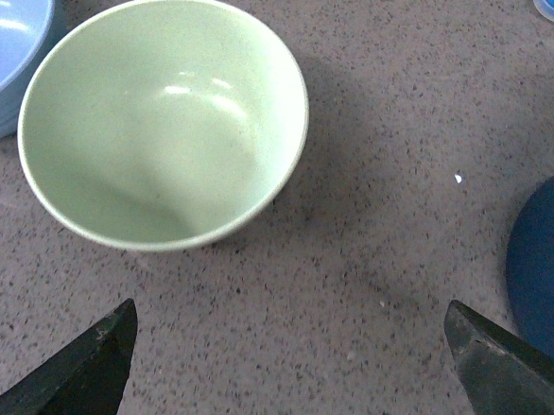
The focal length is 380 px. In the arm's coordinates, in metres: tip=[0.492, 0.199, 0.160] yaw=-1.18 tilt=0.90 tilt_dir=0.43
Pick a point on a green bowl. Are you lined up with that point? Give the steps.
Green bowl: pixel (162, 118)
Where the gripper would land, going straight down: (274, 340)
Error right in the image ~ -0.068 m
Error up in the image ~ 0.130 m
Image right, in the arm's axes = (cos(yaw), sin(yaw)) = (cos(-1.18), sin(-1.18)) = (0.381, -0.925)
Image up, in the arm's axes = (-sin(yaw), cos(yaw)) = (0.925, 0.381)
Move = error right * image right + error up * image up = -0.068 * (0.381, -0.925) + 0.130 * (0.925, 0.381) = (0.094, 0.112) m
New position = tip + move = (0.492, 0.199) + (0.094, 0.112) = (0.586, 0.311) m
Distance to move = sqrt(0.094**2 + 0.112**2) = 0.146 m
Lined up (within 0.02 m)? 0.146 >= 0.02, so no
